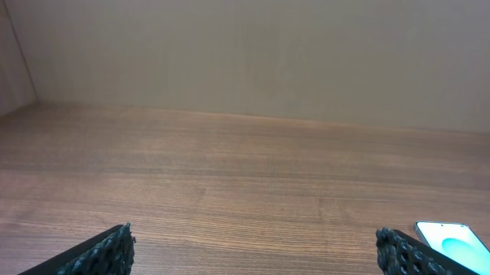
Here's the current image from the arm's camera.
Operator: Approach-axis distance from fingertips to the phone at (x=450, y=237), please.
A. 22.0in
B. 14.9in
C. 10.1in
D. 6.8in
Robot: D
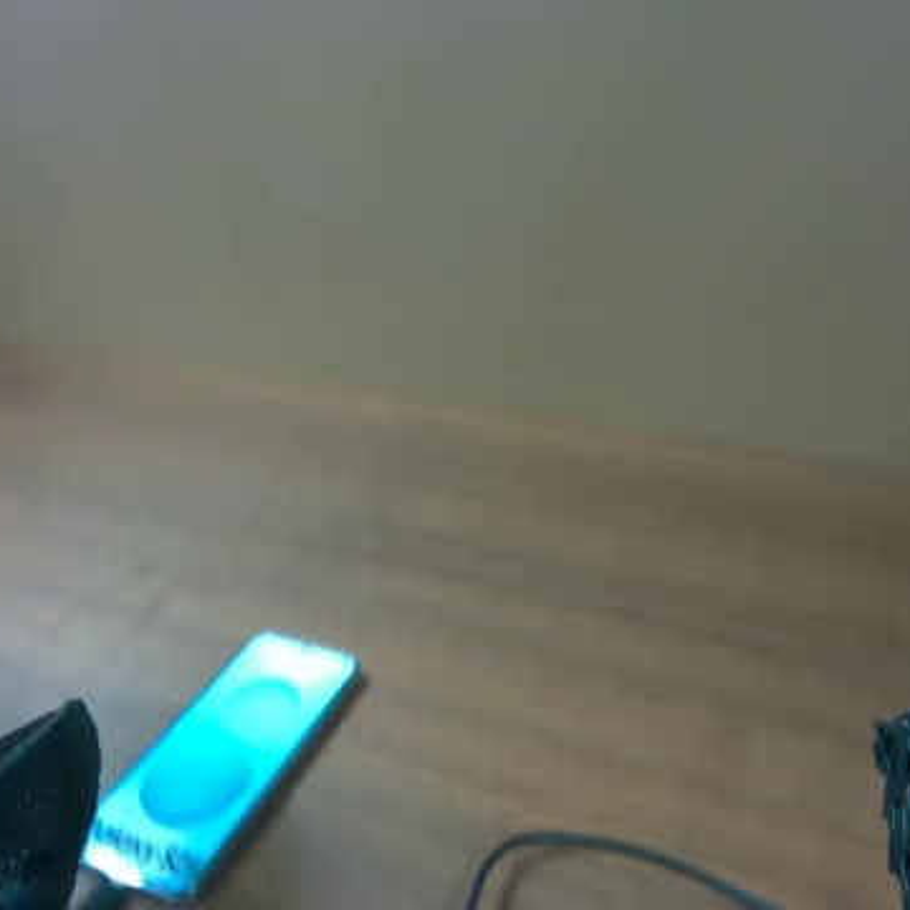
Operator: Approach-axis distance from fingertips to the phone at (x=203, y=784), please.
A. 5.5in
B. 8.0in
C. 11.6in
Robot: B
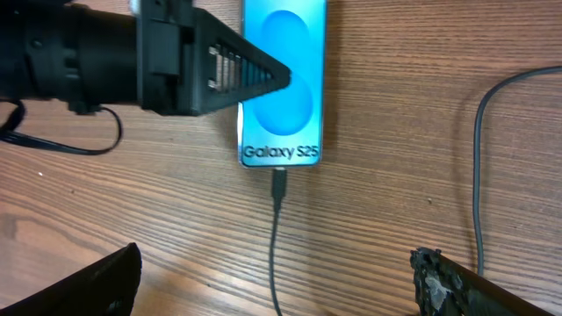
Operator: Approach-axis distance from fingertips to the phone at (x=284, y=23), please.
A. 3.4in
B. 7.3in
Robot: B
